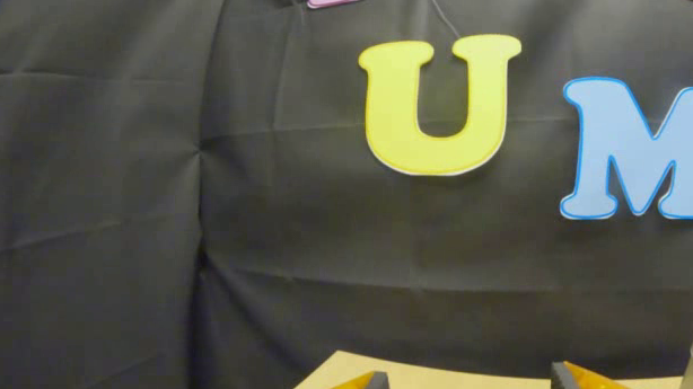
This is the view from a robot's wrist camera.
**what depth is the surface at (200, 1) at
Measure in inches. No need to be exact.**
~36 in.

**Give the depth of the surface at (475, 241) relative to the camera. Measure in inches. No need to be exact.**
~29 in.

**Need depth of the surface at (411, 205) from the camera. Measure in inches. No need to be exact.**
~31 in.

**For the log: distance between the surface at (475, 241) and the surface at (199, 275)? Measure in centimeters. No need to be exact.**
~82 cm.

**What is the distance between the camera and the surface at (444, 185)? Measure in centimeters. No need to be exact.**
~76 cm.

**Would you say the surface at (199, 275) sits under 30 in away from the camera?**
Nope.

